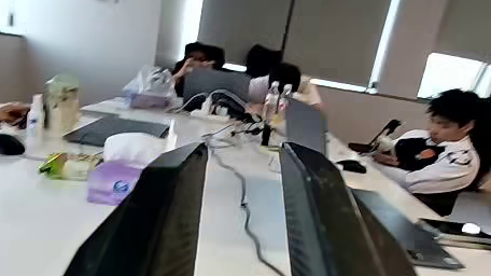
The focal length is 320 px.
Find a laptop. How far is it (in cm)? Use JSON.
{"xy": [424, 251], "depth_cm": 57.9}
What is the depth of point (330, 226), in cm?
6.0
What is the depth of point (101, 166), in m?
0.58
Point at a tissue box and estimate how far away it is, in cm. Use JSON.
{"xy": [113, 179], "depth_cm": 57.7}
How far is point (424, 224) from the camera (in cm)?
71.1
